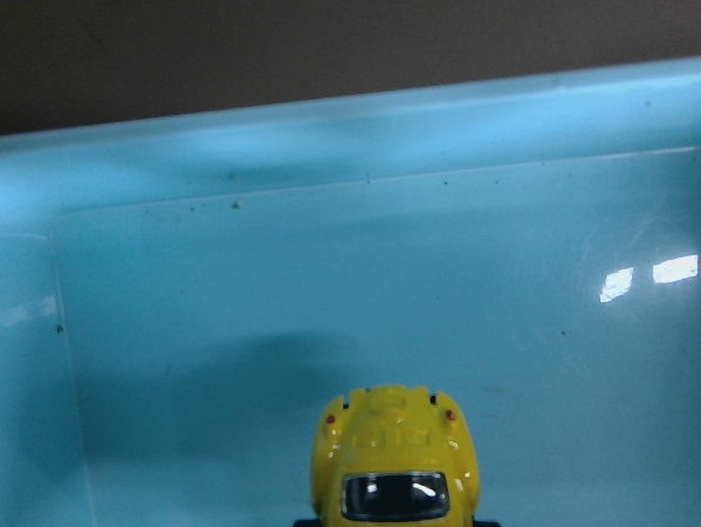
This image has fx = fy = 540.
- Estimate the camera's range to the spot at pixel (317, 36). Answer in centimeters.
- Looking through the camera, the spot at pixel (317, 36) is about 20.7 centimeters away.
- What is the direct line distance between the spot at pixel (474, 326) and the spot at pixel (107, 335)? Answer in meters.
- From the spot at pixel (474, 326) to the spot at pixel (107, 335) it is 0.147 meters.
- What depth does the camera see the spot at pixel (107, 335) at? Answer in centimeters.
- The spot at pixel (107, 335) is at a depth of 22.0 centimeters.
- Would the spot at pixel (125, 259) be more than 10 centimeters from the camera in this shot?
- Yes
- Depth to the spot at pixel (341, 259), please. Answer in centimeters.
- Seen from the camera, the spot at pixel (341, 259) lies at a depth of 21.2 centimeters.
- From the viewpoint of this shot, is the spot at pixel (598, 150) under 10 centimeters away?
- No
